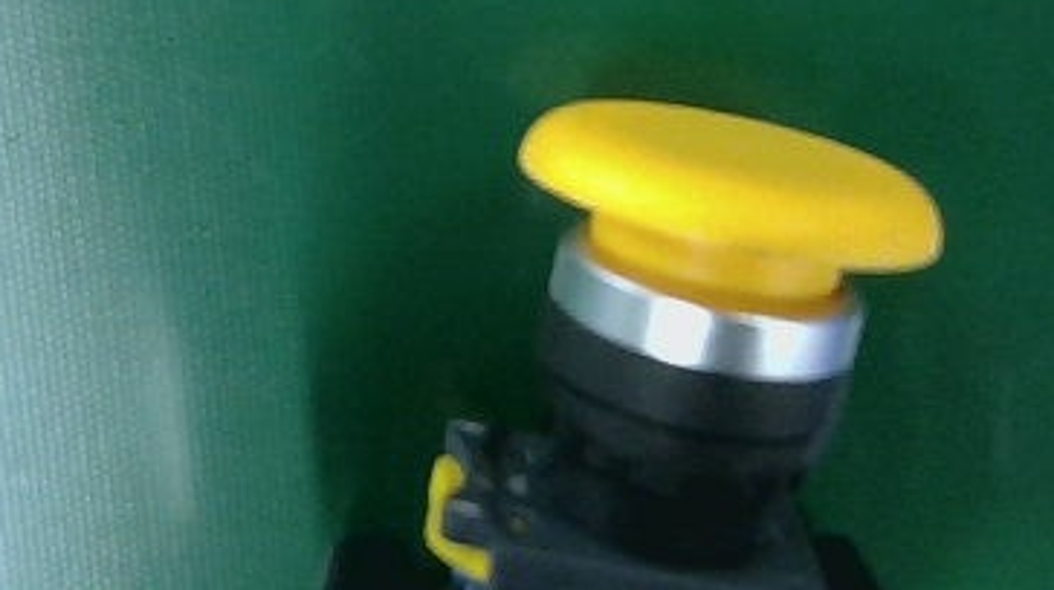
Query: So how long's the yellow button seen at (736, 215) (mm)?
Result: 41 millimetres.
